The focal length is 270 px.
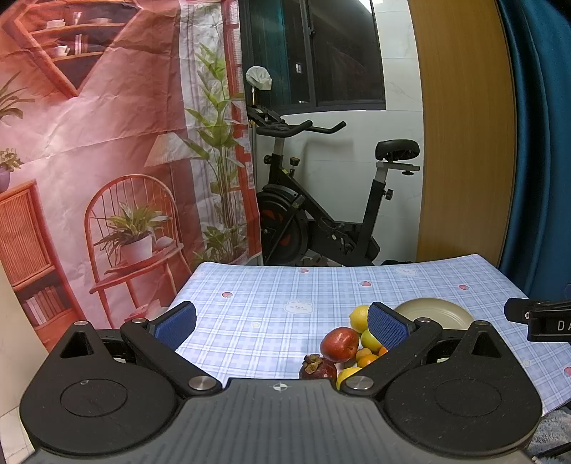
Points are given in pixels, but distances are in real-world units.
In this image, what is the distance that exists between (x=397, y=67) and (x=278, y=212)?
1064mm

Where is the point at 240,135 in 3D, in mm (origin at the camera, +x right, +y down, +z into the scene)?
(-211, -538, 1274)

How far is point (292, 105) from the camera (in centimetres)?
166.9

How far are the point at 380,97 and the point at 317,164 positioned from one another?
0.578 meters

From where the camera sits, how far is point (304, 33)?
1396mm

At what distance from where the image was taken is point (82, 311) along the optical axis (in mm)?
752

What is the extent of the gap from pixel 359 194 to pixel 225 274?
1.048 meters

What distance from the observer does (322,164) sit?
1.585m

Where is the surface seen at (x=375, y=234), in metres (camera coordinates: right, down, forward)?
(0.561, -0.046, 1.543)

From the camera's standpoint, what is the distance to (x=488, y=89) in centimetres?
50.8

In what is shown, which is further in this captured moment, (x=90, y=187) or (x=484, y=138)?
(x=90, y=187)

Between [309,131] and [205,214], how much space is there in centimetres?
79.0

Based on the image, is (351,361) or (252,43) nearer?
(351,361)

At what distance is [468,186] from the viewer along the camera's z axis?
2.181ft

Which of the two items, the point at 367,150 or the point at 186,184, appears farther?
the point at 367,150

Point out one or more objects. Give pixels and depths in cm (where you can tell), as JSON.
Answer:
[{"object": "plate", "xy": [433, 314]}, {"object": "red apple", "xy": [339, 343], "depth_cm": 40.9}, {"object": "dark mangosteen", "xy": [317, 366], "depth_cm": 36.0}]

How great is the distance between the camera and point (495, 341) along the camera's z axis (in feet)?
0.220

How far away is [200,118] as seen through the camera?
105.3 cm
